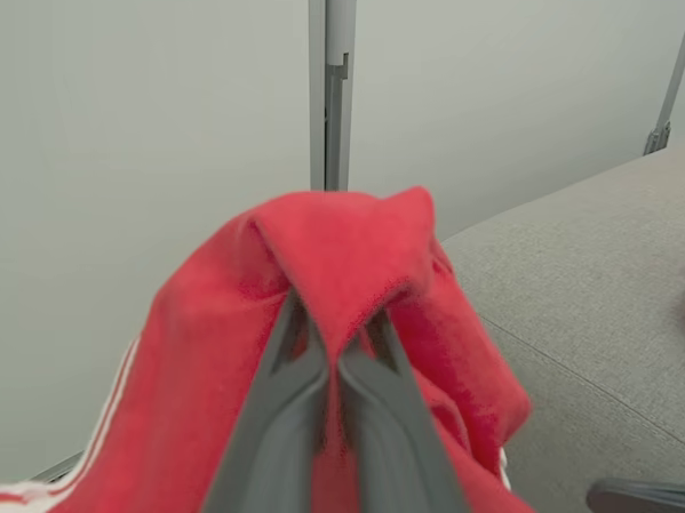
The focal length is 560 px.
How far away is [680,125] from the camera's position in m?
1.44

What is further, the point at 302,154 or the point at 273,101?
the point at 302,154

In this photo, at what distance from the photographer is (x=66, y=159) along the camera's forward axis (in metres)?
0.55

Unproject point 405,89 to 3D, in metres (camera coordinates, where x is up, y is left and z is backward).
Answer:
(0.247, -0.094, -0.822)

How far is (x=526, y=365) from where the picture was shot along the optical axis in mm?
480

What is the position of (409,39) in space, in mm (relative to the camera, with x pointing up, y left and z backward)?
(308, -96, -785)

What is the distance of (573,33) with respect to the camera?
1023 millimetres

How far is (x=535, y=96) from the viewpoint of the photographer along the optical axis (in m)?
1.04

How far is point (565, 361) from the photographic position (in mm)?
464

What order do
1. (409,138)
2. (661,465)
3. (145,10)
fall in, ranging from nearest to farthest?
(661,465), (145,10), (409,138)

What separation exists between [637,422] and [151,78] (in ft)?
1.77

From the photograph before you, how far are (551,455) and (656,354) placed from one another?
0.384 ft

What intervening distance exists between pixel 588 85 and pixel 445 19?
1.574ft

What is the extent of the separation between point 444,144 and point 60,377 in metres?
0.66

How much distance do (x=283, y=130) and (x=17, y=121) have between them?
1.003ft

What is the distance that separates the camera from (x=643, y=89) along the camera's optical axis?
4.252 ft

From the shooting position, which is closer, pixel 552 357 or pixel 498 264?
pixel 552 357

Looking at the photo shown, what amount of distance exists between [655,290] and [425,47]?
0.49 meters

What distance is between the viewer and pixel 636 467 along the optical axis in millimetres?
400

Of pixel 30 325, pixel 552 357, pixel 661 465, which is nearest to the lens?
pixel 661 465

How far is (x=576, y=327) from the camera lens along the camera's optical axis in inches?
18.86

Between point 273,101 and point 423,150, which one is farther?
point 423,150

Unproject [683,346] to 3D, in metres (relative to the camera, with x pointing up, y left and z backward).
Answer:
(-0.072, -0.273, -0.442)
